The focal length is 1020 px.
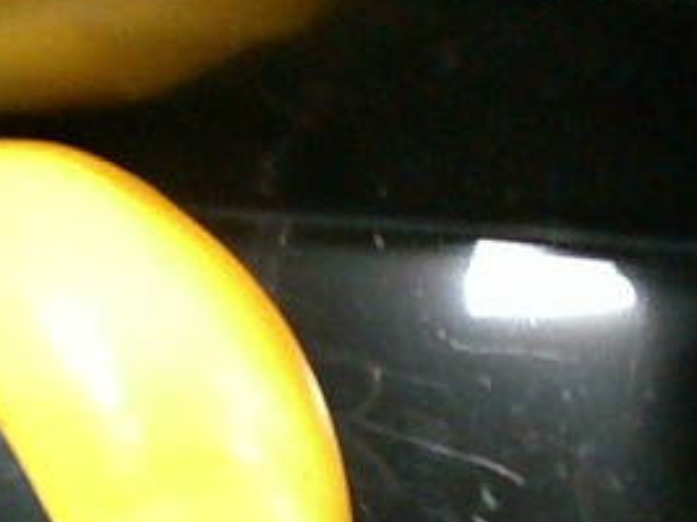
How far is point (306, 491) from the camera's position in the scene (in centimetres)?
11.5

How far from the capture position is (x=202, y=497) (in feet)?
0.368

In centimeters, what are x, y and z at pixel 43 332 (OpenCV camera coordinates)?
(-3.6, 0.8, 11.7)

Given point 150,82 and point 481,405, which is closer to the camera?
point 150,82

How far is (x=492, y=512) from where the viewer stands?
0.574 ft

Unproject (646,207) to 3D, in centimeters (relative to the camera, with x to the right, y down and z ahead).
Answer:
(4.6, -0.8, 16.0)

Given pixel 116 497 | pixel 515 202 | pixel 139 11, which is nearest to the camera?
pixel 139 11

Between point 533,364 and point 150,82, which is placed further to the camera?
point 533,364

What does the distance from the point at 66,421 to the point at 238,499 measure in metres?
0.022

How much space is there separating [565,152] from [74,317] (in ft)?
0.212

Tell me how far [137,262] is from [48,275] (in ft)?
0.034

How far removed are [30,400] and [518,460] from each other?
9.1cm

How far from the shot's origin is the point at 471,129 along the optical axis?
0.123 meters

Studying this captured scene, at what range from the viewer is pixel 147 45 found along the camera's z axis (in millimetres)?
102

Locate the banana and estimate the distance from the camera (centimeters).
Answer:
(173,476), 11.3 centimeters

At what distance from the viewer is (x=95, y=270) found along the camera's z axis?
11.9cm

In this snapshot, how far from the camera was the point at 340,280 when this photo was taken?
0.579ft

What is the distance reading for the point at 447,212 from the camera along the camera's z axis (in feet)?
0.570
